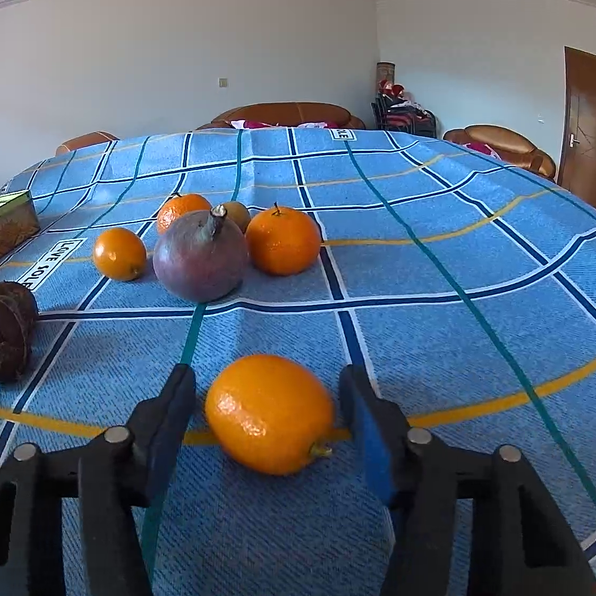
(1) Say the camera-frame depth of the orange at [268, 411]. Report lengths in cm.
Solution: 8.8 cm
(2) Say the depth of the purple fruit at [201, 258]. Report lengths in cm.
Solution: 15.9 cm
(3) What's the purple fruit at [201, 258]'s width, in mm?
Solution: 50 mm
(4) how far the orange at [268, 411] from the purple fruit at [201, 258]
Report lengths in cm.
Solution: 9.2 cm
